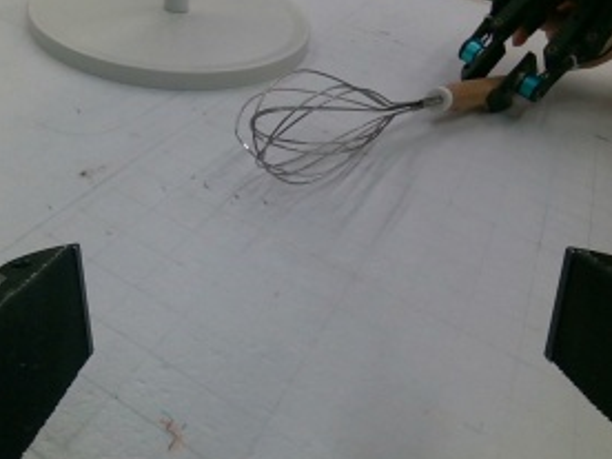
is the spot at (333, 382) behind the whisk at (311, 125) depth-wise no
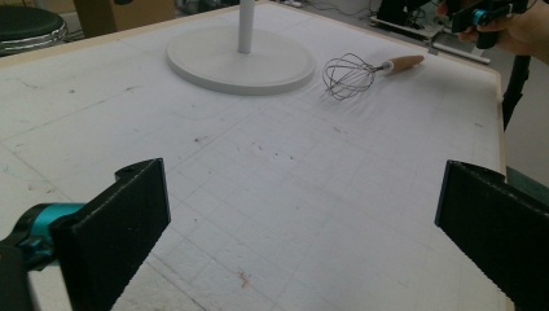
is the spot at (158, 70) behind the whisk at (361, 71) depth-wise no
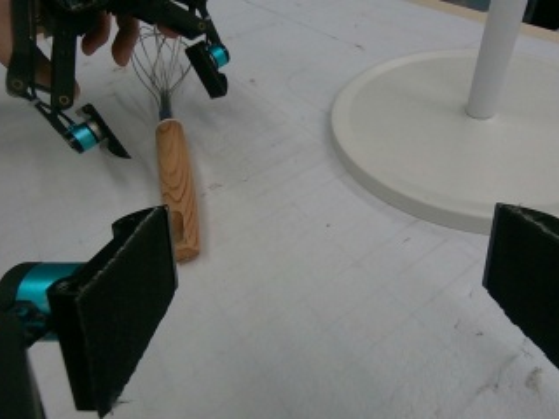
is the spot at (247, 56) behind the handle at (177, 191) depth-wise yes
